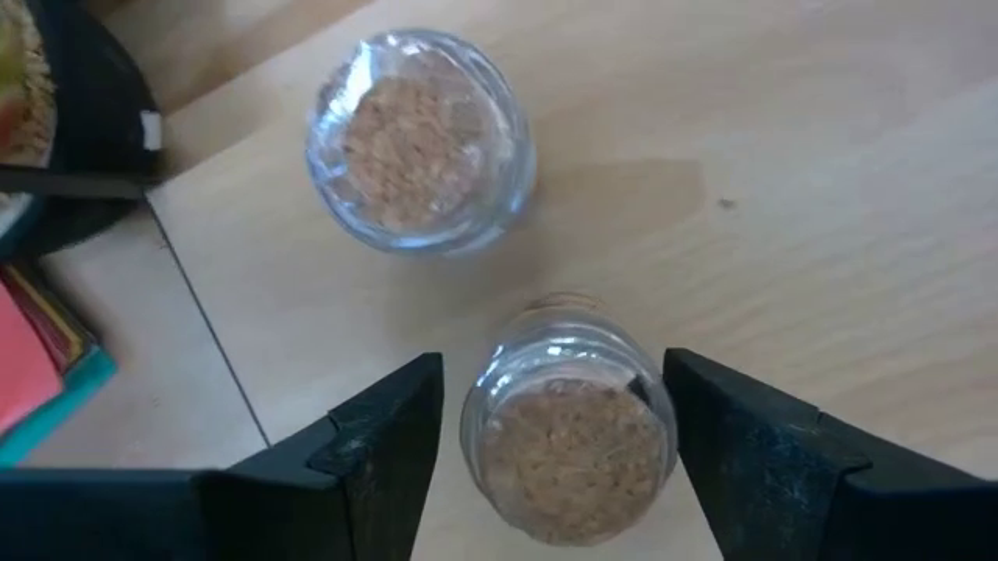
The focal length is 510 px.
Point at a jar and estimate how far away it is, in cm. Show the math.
Location: (566, 415)
Edge pixels: (494, 351), (645, 510)
Span in the image = √((645 - 494)² + (510 - 351)²) = 219 px
Physical span ≈ 3.6 cm
Depth = focal length × physical span / span in the image = 510 × 3.6 / 219 = 8.4 cm
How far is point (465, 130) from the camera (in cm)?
8.0
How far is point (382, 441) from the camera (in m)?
0.070
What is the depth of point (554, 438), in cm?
7.9
